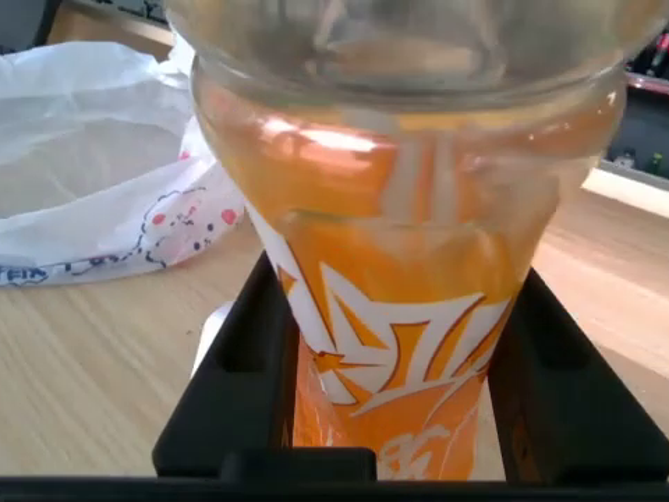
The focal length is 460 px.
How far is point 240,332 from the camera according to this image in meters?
0.088

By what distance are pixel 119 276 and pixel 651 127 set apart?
1965 mm

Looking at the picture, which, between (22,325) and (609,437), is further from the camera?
(22,325)

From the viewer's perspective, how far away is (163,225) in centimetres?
39.0

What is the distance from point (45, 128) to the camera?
46.1cm

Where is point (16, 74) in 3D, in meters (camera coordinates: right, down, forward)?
(-0.287, -0.159, 0.420)

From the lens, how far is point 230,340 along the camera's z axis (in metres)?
0.086

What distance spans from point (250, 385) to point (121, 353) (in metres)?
0.292

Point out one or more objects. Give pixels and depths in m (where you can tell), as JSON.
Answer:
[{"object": "bottle", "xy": [397, 251]}, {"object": "shopping bag", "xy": [49, 154], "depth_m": 0.471}]

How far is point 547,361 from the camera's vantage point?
81mm

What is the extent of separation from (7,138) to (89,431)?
0.329m

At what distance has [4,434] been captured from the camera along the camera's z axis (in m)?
0.252

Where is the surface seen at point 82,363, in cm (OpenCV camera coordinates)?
(-16.9, 7.6, 31.3)

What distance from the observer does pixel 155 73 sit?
46.8 cm

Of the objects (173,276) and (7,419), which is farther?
(173,276)

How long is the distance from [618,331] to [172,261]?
437 millimetres

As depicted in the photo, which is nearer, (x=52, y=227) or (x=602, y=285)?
(x=52, y=227)

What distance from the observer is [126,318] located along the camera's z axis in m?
0.365
